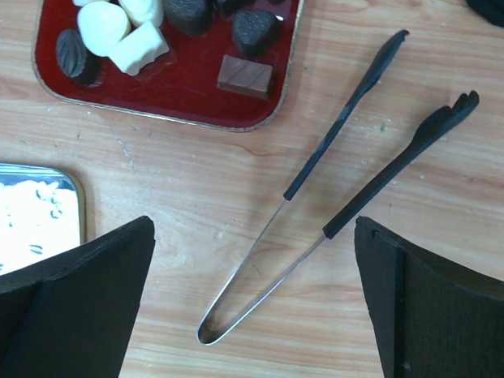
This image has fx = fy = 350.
| object length the chocolate at pixel <245, 75> | 3 cm |
| sensor-to-chocolate at pixel <245, 75> distance | 22 cm |
| the chocolate at pixel <245, 75> - width | 2 cm |
